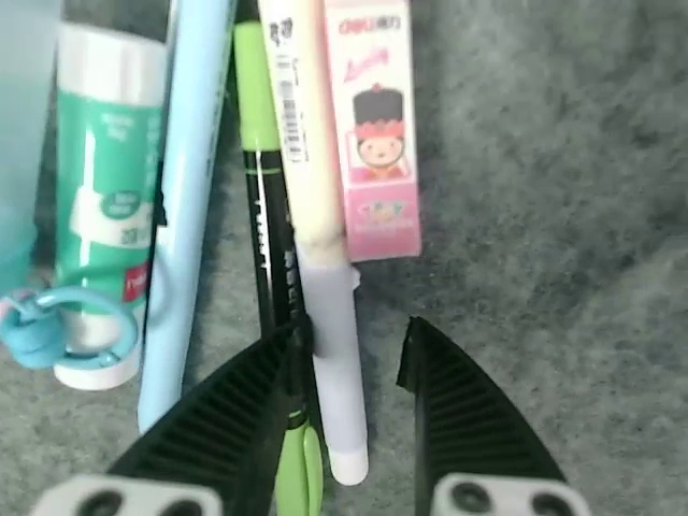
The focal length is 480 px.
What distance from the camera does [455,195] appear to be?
0.12 meters

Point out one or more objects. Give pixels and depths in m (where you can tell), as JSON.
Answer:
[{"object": "pink eraser", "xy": [372, 139], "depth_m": 0.099}, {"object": "glue stick", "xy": [102, 204], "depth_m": 0.100}, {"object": "pale pen", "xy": [311, 216], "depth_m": 0.108}, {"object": "blue pen", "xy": [188, 182], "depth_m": 0.107}, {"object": "blue ring", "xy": [24, 333]}, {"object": "green pen", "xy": [259, 204], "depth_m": 0.112}]

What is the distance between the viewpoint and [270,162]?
0.11 metres

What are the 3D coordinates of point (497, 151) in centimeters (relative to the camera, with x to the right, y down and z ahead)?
(3.4, -2.5, 11.4)

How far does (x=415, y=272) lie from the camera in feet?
0.41

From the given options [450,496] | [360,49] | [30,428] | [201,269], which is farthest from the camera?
[30,428]

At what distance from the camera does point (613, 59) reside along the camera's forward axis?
0.350 ft

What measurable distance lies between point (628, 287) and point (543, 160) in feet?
0.14

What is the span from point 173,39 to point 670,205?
0.12 meters

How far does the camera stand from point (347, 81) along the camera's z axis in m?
0.10

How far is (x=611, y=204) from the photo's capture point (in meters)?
0.12

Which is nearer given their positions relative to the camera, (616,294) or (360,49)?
(360,49)

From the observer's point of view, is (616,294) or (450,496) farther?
(616,294)

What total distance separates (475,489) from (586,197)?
0.08m

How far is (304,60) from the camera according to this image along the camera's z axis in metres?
0.10

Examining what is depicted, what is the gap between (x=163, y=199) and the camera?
0.11m

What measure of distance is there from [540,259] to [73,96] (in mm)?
110

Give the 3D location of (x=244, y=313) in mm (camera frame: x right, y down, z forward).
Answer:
(-29, 15, 129)
